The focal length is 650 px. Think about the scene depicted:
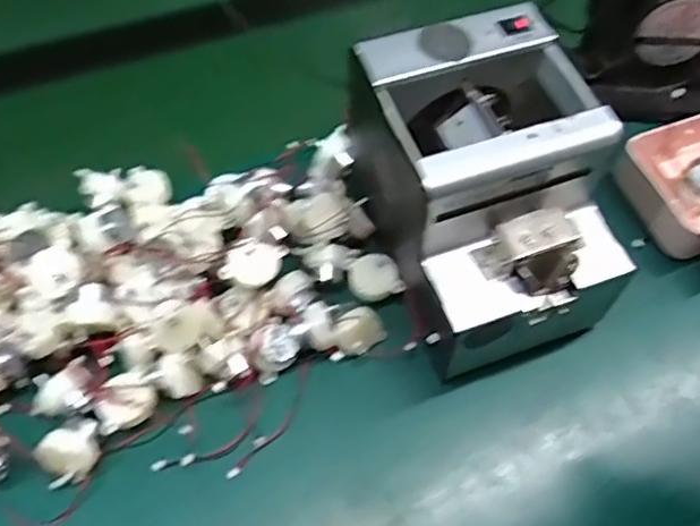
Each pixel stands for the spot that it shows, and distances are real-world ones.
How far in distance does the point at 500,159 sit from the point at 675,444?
236mm

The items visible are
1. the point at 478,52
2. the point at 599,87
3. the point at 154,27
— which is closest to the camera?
the point at 478,52

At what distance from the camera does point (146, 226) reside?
48.2cm

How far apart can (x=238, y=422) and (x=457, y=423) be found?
0.145m

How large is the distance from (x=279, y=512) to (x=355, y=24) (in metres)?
0.472

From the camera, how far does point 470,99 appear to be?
0.406m

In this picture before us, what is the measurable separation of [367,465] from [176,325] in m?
0.152

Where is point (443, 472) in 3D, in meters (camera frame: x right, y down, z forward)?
(0.062, 0.137, 0.415)

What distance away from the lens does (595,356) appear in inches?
17.34

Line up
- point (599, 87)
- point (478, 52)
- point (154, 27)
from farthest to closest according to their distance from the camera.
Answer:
1. point (154, 27)
2. point (599, 87)
3. point (478, 52)

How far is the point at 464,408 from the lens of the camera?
16.97 inches

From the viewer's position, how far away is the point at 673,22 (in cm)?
47.5

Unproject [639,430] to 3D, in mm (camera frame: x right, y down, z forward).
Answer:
(198, 114, 426)

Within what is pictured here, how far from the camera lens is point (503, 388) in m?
0.433

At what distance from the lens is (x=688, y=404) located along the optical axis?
17.15 inches

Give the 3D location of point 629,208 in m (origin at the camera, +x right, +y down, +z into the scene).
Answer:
(0.222, -0.043, 0.504)

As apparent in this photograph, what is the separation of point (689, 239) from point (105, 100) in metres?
0.582

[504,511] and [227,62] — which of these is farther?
[227,62]

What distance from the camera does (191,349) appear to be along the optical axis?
433 mm

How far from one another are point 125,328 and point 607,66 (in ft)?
1.442

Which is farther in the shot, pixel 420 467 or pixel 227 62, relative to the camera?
pixel 227 62

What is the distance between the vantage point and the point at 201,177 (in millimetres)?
737

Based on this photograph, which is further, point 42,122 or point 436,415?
point 42,122
